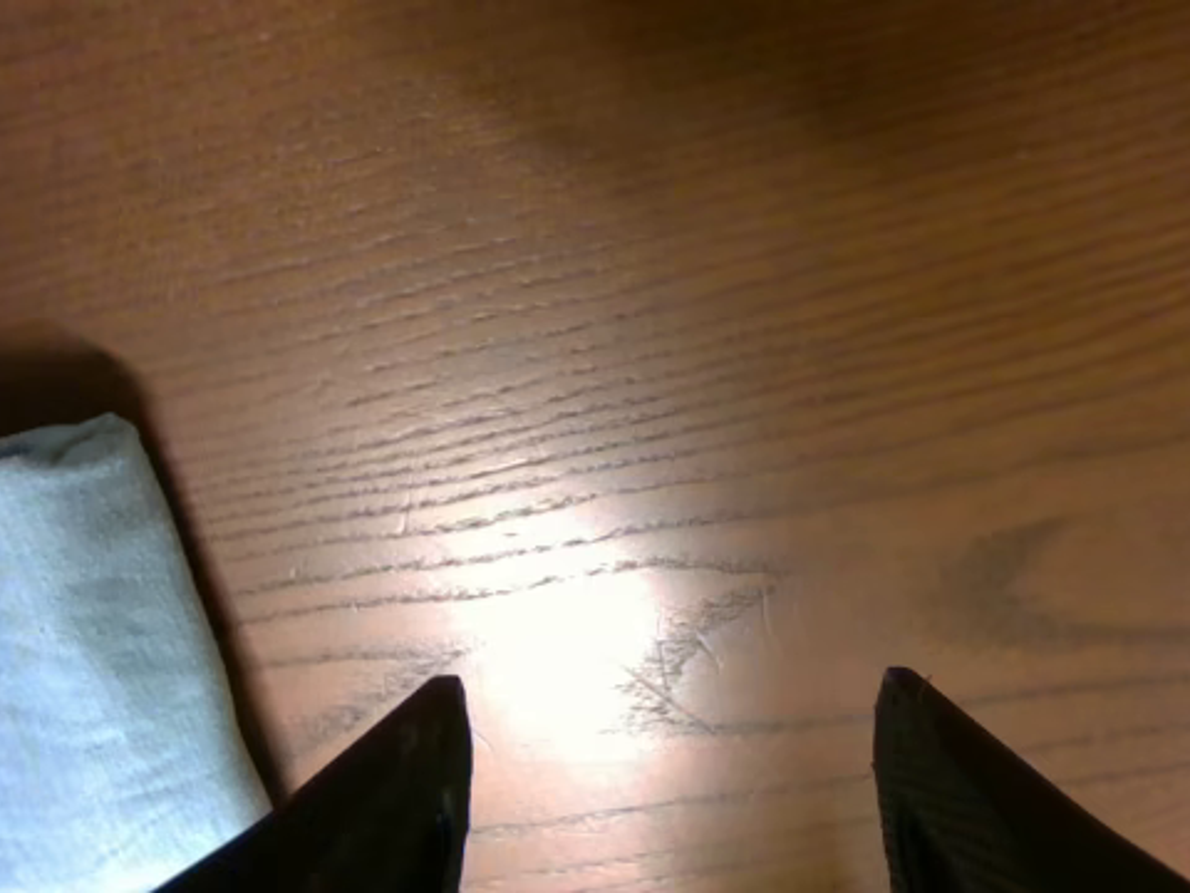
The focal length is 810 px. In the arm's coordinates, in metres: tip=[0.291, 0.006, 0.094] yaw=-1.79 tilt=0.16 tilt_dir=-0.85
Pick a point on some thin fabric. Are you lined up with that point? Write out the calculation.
Thin fabric: pixel (70, 780)
Where the gripper would land: (628, 455)
Offset right in the image ≈ -0.133 m
Offset up in the image ≈ -0.070 m
Image right, in the arm's axes = (cos(yaw), sin(yaw)) = (cos(-1.79), sin(-1.79)) = (-0.217, -0.976)
Image up, in the arm's axes = (-sin(yaw), cos(yaw)) = (0.976, -0.217)
Move = offset right × image right + offset up × image up = -0.133 × (-0.217, -0.976) + (-0.070) × (0.976, -0.217) = (-0.039, 0.145) m
New position = tip + move = (0.291, 0.006) + (-0.039, 0.145) = (0.252, 0.151) m
Length of the move = √((-0.039)² + 0.145²) = 0.150 m
Lined up (within 0.02 m)? 0.150 ≥ 0.02, so no
